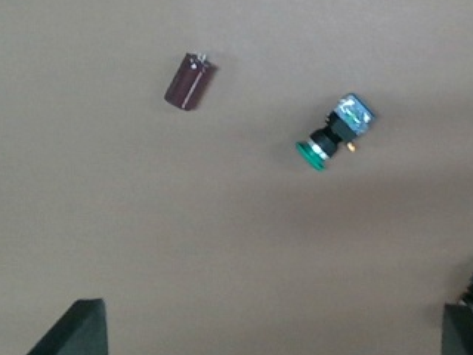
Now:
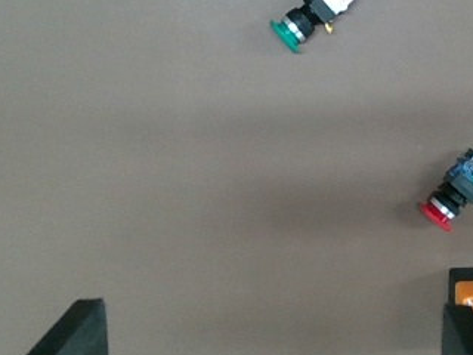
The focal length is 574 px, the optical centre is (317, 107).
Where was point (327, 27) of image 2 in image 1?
[349, 146]
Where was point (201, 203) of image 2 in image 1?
[238, 313]
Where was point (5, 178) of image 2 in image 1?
[53, 297]
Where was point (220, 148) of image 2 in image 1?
[254, 261]
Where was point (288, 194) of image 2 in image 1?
[321, 301]
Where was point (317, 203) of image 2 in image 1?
[348, 309]
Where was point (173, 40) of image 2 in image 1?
[205, 163]
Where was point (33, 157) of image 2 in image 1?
[78, 277]
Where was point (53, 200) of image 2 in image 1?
hidden
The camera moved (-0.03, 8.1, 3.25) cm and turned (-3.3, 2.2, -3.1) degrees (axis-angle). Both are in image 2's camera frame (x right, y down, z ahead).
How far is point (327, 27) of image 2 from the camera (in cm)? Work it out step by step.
In image 1: (349, 146)
Lens distortion: small
Corrected for the turn = (349, 146) rotated by (3.3, -2.2, 3.1) degrees = (326, 114)
Shift in y = 114 − 27 = 87 px
Pixels from centre = 114 − 107 = 7 px
Depth = (focal length × move down − pixels from centre × move ahead) ÷ shift = (574 × 8.1 − 7 × 3.25) ÷ 87 = (4649.4 − 22.75) ÷ 87 = 4626.65 ÷ 87 = 53.2 cm
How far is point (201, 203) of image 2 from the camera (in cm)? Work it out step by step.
In image 1: (238, 313)
Lens distortion: small
Corrected for the turn = (238, 313) rotated by (3.3, -2.2, 3.1) degrees = (207, 273)
Shift in y = 273 − 203 = 70 px
Pixels from centre = 273 − 107 = 166 px
Depth = (focal length × move down − pixels from centre × move ahead) ÷ shift = (574 × 8.1 − 166 × 3.25) ÷ 70 = (4649.4 − 539.5) ÷ 70 = 4109.9 ÷ 70 = 58.7 cm
